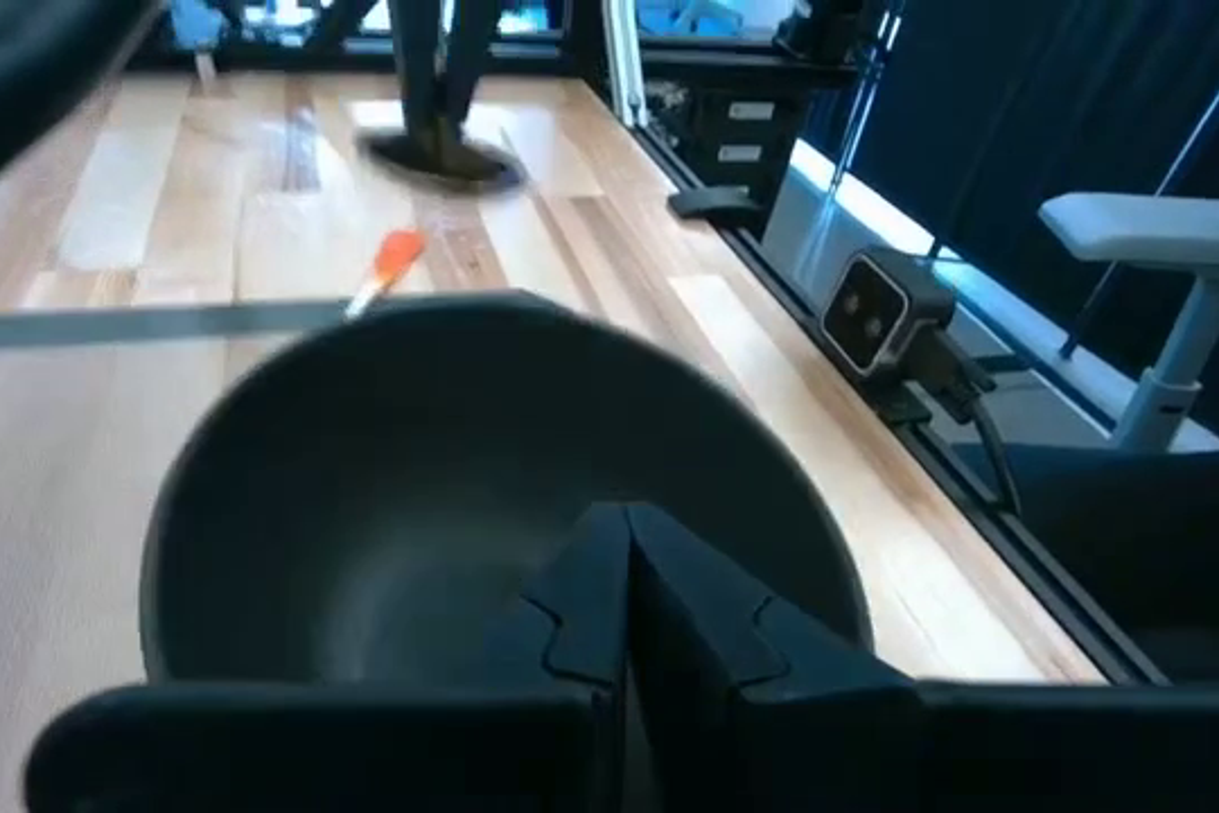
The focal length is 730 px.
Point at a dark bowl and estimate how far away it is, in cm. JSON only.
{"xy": [398, 464], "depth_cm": 19.5}
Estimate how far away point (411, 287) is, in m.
0.372
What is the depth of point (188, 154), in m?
0.462
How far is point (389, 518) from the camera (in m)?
0.190
